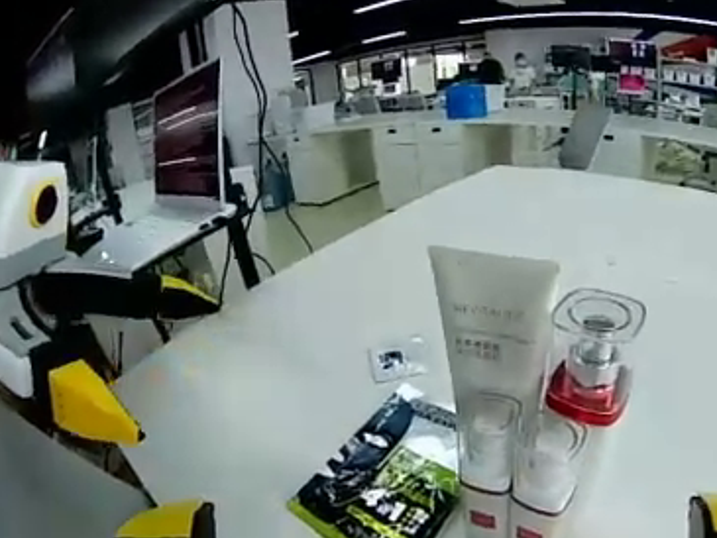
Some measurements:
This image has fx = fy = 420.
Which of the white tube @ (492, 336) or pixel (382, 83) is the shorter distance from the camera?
white tube @ (492, 336)

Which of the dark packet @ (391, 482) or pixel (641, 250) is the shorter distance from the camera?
dark packet @ (391, 482)

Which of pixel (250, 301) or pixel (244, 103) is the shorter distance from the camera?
pixel (250, 301)

